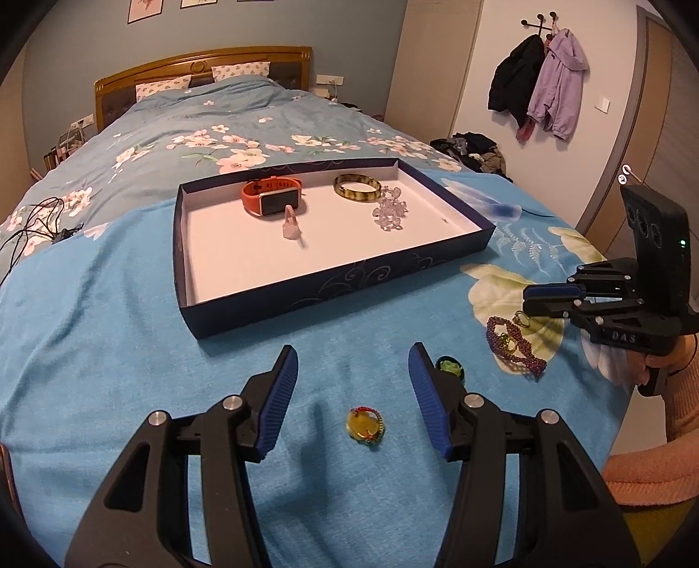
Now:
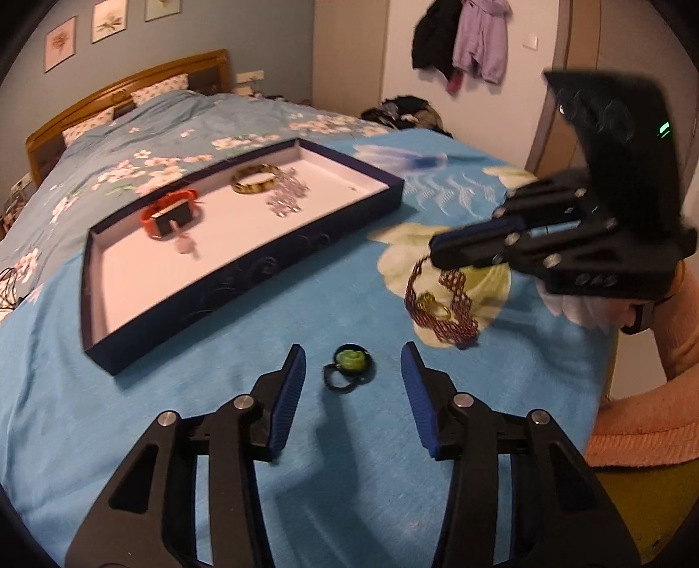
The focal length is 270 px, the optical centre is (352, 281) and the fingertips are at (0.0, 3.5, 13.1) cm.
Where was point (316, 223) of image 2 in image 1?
[425, 247]
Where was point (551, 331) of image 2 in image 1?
[588, 379]
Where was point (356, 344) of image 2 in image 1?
[453, 357]
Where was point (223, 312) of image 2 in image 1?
[333, 304]
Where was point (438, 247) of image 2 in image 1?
[530, 298]
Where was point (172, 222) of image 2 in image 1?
[288, 206]
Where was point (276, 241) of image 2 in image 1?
[394, 254]
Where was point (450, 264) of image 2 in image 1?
[535, 312]
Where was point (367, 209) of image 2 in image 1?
[463, 244]
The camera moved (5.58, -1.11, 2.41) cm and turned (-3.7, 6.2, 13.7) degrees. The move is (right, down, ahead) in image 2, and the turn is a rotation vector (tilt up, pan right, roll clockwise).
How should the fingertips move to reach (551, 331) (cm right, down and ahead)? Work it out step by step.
Same point in image 1: (588, 379)
Lens distortion: too large to triangulate
Depth ≈ 16.4 cm
Right of the camera ≈ 15.4 cm
Down from the camera ≈ 3.9 cm
Offset = (right, down, depth) - fingertips = (15.4, 3.9, 16.4) - (0.0, 3.5, 13.1) = (15.4, 0.4, 3.3) cm
Between the fingers? no
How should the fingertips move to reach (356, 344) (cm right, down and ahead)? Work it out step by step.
Same point in image 1: (453, 357)
Lens distortion: too large to triangulate
Depth ≈ 15.7 cm
Right of the camera = (x - centre x) * depth / focal length = (356 - 352) * 15.7 / 270 = 0.2 cm
Down from the camera = (y - centre y) * depth / focal length = (344 - 281) * 15.7 / 270 = 3.7 cm
Offset = (right, down, depth) - fingertips = (0.2, 3.7, 15.7) - (0.0, 3.5, 13.1) = (0.2, 0.2, 2.6) cm
Between the fingers? no
